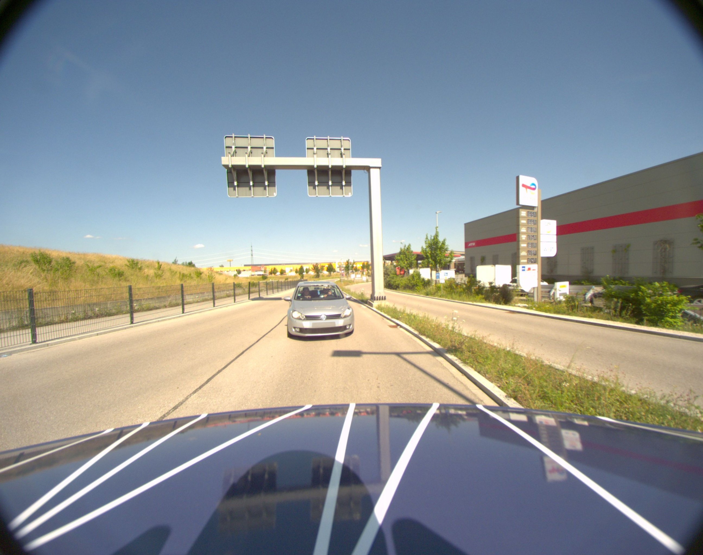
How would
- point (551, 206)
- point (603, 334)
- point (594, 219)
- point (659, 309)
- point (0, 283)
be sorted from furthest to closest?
1. point (551, 206)
2. point (594, 219)
3. point (0, 283)
4. point (659, 309)
5. point (603, 334)

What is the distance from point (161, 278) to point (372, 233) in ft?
79.4

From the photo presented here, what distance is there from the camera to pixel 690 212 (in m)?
16.4

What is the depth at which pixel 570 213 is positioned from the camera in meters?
24.0

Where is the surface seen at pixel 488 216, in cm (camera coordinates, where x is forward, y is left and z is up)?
(3484, -1921, 904)

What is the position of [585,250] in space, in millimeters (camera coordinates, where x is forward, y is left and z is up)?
(22850, -21520, 2784)

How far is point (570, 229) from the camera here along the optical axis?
78.9ft

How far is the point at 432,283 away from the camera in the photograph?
975 inches

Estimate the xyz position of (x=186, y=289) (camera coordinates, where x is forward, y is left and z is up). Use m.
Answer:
(24.94, 16.79, -0.91)

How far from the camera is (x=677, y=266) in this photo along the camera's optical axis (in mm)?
17158

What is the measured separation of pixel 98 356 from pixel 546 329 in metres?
11.8

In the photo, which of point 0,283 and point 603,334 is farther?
point 0,283

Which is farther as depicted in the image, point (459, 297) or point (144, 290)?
point (144, 290)

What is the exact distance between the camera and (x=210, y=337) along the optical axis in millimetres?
7298

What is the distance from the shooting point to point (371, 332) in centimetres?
766

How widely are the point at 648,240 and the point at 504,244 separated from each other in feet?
46.1

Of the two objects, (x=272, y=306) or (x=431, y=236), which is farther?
(x=431, y=236)

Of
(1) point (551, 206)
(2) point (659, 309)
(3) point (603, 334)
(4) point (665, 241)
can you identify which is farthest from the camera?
(1) point (551, 206)

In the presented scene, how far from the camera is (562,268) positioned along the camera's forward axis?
2498cm

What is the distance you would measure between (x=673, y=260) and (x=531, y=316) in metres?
18.0

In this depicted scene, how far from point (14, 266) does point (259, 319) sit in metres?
17.7

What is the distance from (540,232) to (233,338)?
1416cm

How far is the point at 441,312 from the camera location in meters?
11.4
